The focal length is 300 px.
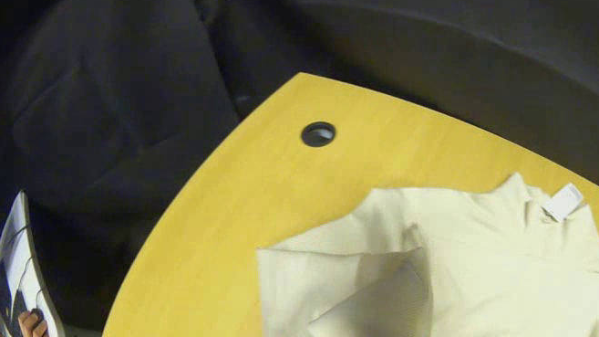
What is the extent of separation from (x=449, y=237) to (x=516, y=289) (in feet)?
0.357

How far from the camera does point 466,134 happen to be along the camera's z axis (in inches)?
16.03

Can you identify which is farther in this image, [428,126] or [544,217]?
[428,126]

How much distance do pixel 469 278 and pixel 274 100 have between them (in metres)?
0.473

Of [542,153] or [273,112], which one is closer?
[542,153]

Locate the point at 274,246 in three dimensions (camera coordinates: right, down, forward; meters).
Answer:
(-0.033, 0.102, 0.341)

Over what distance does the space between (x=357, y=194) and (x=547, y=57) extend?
0.325 m

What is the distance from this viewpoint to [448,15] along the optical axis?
0.300 meters

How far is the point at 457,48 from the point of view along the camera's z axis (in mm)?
329

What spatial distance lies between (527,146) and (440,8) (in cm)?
28.2

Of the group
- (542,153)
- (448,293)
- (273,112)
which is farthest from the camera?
(273,112)

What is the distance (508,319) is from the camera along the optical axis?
0.210 meters

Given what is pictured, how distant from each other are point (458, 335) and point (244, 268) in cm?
26.5

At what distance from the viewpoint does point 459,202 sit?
32.2cm

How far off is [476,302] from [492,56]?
1.163 feet

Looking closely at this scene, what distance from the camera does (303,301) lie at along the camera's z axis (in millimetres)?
275

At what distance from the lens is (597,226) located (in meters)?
0.246

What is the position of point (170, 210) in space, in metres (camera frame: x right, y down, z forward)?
(-0.213, 0.061, 0.436)

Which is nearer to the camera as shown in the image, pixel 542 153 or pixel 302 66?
pixel 542 153

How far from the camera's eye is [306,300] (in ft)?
0.901

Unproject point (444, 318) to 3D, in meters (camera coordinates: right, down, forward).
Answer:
(0.140, 0.172, 0.231)

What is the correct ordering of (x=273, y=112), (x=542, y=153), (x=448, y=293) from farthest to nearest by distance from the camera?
(x=273, y=112)
(x=542, y=153)
(x=448, y=293)

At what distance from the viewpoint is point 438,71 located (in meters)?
0.378
